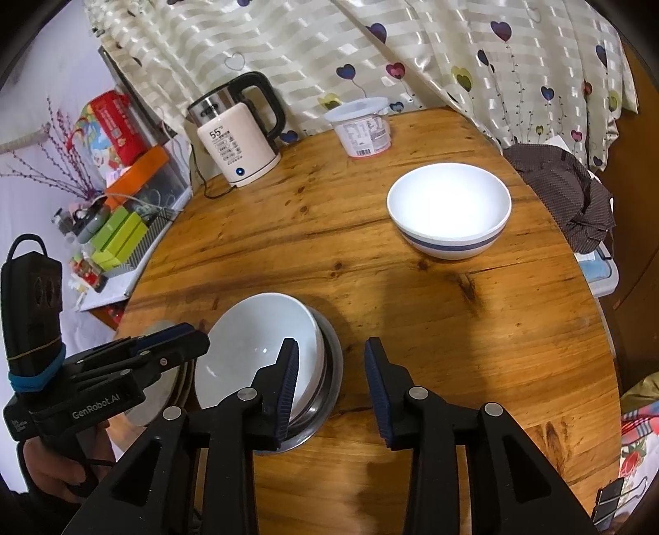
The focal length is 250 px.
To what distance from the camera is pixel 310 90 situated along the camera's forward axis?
0.517m

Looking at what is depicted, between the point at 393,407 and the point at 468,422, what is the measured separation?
0.026 meters

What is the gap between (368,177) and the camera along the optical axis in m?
0.364

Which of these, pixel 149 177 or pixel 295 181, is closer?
pixel 295 181

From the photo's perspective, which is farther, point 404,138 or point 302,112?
point 302,112

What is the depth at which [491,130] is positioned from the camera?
0.492 metres

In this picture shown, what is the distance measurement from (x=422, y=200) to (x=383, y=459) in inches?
9.10

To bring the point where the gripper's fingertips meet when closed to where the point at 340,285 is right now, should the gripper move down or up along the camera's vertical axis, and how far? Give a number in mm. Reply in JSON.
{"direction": "up", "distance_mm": 30}

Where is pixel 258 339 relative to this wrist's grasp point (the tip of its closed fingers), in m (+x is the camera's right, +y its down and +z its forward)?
(-0.056, 0.011, 0.059)

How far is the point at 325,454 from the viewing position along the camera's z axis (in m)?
0.162

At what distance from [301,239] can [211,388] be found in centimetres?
21.9

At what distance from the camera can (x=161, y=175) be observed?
68.1cm

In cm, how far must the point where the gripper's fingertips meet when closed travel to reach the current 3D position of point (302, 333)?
5.3

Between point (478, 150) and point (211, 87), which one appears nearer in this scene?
point (478, 150)

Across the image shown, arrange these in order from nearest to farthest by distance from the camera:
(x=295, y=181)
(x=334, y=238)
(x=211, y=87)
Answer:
(x=334, y=238), (x=295, y=181), (x=211, y=87)

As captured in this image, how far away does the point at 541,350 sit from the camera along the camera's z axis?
14.2 centimetres

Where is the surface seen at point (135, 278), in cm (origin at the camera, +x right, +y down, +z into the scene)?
(-52.4, -0.1, 54.0)

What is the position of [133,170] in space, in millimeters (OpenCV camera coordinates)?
(-605, -338, 555)

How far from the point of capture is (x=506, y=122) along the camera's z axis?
1.496ft

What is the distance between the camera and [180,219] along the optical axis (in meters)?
0.591

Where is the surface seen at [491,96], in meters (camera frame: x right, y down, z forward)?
(0.407, -0.459, 0.411)

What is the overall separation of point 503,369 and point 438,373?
0.053m

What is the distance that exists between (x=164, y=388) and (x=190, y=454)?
0.717 ft

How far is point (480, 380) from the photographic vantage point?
0.503 ft

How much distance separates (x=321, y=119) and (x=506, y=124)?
511 millimetres

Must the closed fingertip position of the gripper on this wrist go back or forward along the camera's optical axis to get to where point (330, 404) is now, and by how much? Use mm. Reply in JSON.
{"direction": "forward", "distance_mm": 22}

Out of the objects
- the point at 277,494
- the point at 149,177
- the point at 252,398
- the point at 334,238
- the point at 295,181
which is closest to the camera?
the point at 252,398
